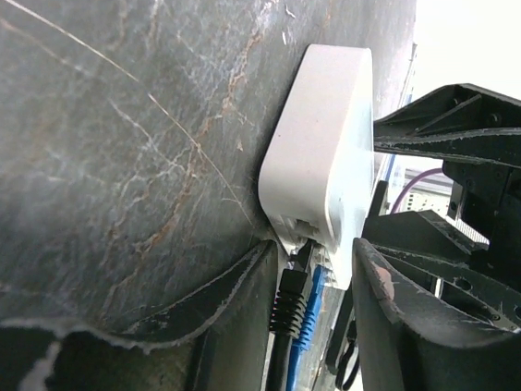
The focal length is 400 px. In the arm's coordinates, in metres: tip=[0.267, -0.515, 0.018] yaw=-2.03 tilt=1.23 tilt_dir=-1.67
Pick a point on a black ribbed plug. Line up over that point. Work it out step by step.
Black ribbed plug: at (288, 309)
Spot straight below the gripper: (307, 244)
Gap right in the image ≈ -0.019 m
Gap up in the image ≈ -0.015 m
Image right, in the arm's axes = (cos(yaw), sin(yaw)) = (cos(-2.03), sin(-2.03)) = (-0.443, -0.896)
Image up, in the arm's axes = (-sin(yaw), cos(yaw)) = (0.896, -0.443)
Move = gap right × image right + gap up × image up = -0.019 × (-0.443, -0.896) + (-0.015) × (0.896, -0.443) = (-0.005, 0.024) m
New position = tip + move = (0.267, -0.515) + (-0.005, 0.024) = (0.262, -0.491) m
Distance to move = √((-0.005)² + 0.024²) = 0.025 m
Already lined up (within 0.02 m)? 0.025 ≥ 0.02, so no
